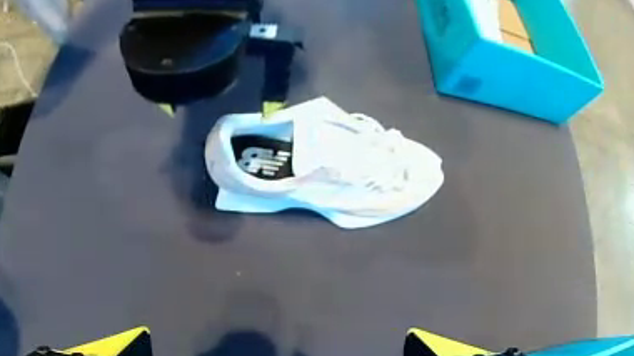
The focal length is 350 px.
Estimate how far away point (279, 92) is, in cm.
27.3
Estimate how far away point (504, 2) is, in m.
0.603
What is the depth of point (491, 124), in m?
0.495
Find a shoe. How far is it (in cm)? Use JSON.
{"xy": [321, 159], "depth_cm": 35.0}
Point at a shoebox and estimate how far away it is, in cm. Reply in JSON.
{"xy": [548, 81], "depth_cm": 40.9}
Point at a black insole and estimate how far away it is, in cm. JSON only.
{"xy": [266, 156], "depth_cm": 39.9}
